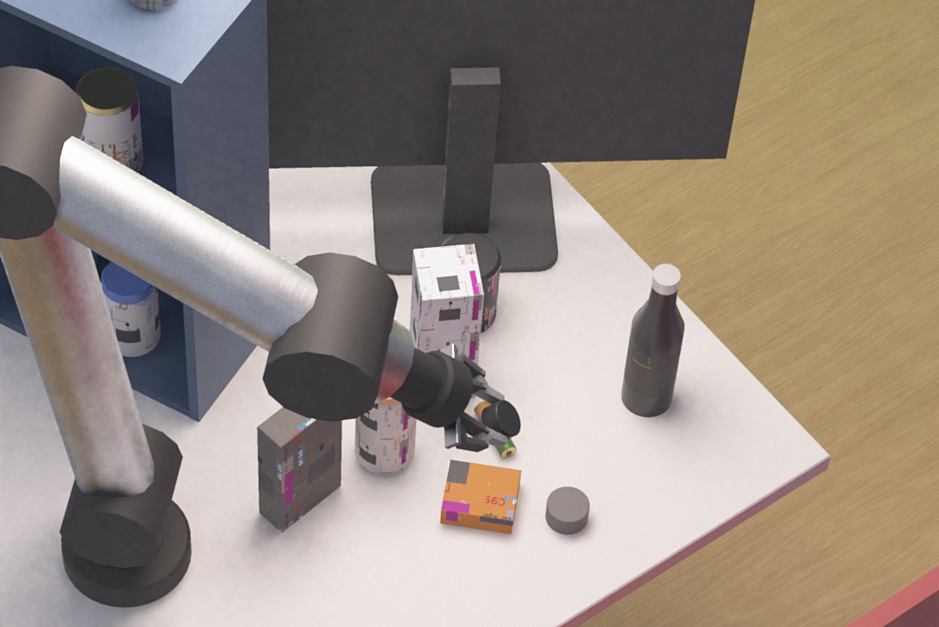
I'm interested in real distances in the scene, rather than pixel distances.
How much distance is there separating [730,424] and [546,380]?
0.717 feet

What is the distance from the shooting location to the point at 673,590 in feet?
13.78

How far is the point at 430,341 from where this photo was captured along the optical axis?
3.17 meters

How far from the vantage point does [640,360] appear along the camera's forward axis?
3.19 metres

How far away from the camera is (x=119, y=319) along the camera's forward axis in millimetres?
3203

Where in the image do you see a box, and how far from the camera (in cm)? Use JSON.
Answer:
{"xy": [480, 496], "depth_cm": 315.5}

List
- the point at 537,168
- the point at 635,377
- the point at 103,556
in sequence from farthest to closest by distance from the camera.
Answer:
the point at 537,168
the point at 635,377
the point at 103,556

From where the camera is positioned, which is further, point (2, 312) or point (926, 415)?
point (926, 415)

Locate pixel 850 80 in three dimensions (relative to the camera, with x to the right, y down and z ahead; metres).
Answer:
(0.651, -0.398, 4.829)

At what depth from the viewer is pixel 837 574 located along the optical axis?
423.1 centimetres

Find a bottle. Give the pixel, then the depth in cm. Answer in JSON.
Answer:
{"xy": [654, 347], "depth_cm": 315.6}

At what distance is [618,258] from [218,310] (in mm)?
903

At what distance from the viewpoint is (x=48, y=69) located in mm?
3147

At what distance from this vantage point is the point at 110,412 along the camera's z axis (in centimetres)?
285.4

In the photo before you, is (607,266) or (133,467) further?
(607,266)

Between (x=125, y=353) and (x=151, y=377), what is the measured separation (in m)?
0.04

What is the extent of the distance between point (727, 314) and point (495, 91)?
1.40 m

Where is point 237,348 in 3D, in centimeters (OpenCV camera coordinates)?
(-26.6, 4.0, 324.1)

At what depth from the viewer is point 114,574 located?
3064mm
